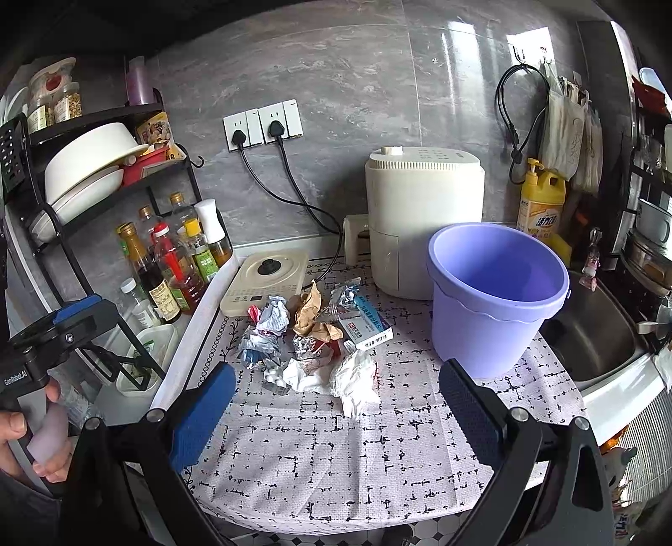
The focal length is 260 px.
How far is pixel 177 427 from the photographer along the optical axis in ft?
0.206

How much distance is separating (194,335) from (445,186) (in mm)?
515

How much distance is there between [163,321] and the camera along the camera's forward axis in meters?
0.508

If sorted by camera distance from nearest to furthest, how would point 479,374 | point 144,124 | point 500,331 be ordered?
point 500,331
point 479,374
point 144,124

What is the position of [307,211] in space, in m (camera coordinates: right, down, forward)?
(-0.068, -0.185, 0.602)

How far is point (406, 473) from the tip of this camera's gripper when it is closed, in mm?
223

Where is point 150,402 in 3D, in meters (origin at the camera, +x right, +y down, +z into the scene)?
(-0.320, 0.198, 0.328)

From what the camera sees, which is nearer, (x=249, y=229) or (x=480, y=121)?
(x=480, y=121)

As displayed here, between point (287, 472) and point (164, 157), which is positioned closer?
point (287, 472)

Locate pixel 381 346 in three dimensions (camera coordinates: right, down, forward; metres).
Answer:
(0.073, 0.093, 0.400)

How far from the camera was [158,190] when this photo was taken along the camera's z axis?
54.1 cm

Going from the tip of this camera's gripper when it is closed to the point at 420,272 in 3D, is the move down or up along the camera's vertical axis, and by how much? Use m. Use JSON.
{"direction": "up", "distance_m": 0.063}

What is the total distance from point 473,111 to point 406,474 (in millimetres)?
688

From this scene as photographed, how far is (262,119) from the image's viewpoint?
46.0 cm

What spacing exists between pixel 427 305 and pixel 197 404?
0.438m

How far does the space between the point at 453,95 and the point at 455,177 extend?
0.299 metres

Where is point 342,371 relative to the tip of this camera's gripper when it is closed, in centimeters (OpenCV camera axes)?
(0.7, 7.1, 19.2)

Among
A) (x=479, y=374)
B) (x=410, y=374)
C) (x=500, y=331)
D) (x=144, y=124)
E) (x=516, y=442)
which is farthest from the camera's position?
(x=144, y=124)

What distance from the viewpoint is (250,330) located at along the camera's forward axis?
40.2 cm

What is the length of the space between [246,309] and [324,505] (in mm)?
368

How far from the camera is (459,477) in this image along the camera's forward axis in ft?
0.702

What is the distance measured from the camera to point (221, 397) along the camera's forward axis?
95 mm

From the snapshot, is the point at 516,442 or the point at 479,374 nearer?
the point at 516,442

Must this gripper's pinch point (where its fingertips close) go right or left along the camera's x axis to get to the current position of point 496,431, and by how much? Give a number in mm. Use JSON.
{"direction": "right", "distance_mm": 49}

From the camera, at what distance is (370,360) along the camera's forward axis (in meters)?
0.317

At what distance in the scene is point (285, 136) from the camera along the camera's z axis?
0.485m

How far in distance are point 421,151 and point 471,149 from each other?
19.7 cm
